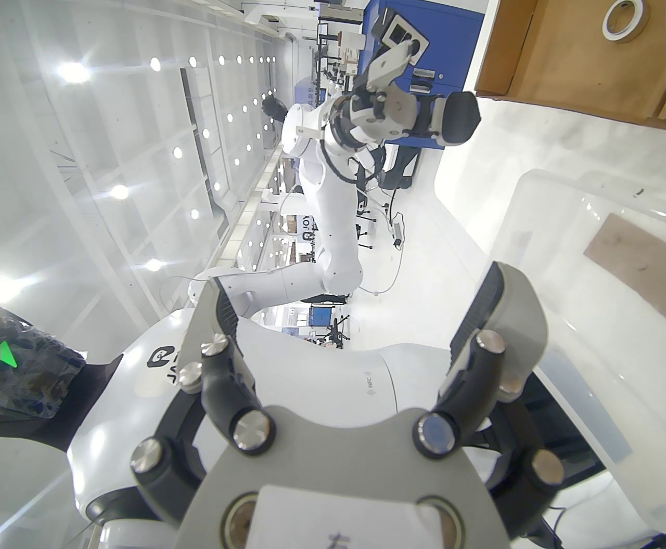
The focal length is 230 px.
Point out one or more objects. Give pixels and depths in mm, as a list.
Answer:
- tray wall [520, 218]: 388 mm

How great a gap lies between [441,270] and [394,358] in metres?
1.612

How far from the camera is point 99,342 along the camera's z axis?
2795 mm

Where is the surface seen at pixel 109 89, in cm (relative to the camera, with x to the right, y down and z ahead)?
(-286.0, -196.6, 271.4)

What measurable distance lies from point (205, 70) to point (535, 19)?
18.488 ft

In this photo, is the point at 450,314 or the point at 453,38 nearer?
the point at 453,38

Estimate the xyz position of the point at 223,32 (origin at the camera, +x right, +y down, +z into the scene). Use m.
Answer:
(-2.495, -4.347, 4.493)

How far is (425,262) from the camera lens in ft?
7.044

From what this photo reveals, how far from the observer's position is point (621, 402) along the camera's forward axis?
250mm

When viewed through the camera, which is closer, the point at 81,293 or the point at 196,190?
the point at 81,293

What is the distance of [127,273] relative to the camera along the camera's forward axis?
3091 millimetres

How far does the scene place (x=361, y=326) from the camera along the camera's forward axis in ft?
12.472

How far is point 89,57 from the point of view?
2.473 meters

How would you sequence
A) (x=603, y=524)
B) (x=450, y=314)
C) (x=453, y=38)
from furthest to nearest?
1. (x=450, y=314)
2. (x=453, y=38)
3. (x=603, y=524)

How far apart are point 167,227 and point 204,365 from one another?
461.8cm

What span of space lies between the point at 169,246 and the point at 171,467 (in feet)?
15.277

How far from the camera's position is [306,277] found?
21.58 inches

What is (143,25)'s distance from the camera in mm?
3040
